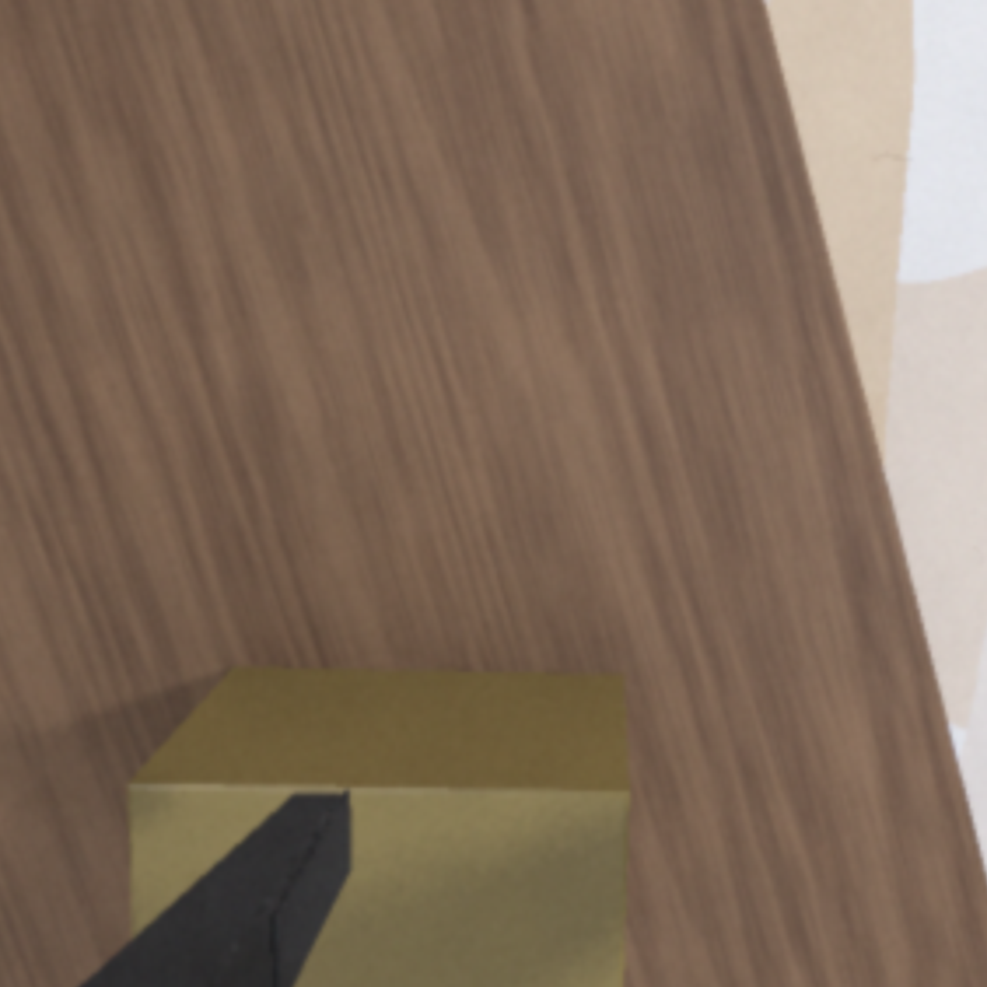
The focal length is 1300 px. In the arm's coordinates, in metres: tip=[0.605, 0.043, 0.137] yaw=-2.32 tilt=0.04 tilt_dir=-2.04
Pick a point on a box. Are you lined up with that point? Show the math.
Box: pixel (435, 824)
Going straight down, the gripper lands at: (673, 599)
Offset right in the image ≈ -0.044 m
Offset up in the image ≈ -0.023 m
Image right, in the arm's axes = (cos(yaw), sin(yaw)) = (cos(-2.32), sin(-2.32)) = (-0.681, -0.732)
Image up, in the arm's axes = (-sin(yaw), cos(yaw)) = (0.732, -0.681)
Move = offset right · image right + offset up · image up = -0.044 · (-0.681, -0.732) + (-0.023) · (0.732, -0.681) = (0.013, 0.048) m
Goal = tip + move = (0.605, 0.043) + (0.013, 0.048) = (0.618, 0.091) m
Distance to move = √(0.013² + 0.048²) = 0.050 m
Lined up (within 0.02 m)? 0.050 ≥ 0.02, so no
